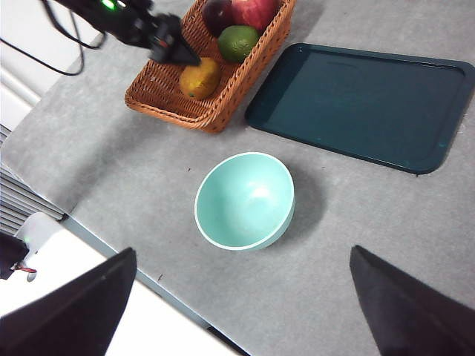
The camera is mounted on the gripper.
If the photo were rotated a quarter turn clockwise, would the black tray at (384, 109) end up nearer the top or bottom? -> Bottom
To slip past the black tray at (384, 109) without contact, should the gripper travel along the right or left part of the frame? -> Left
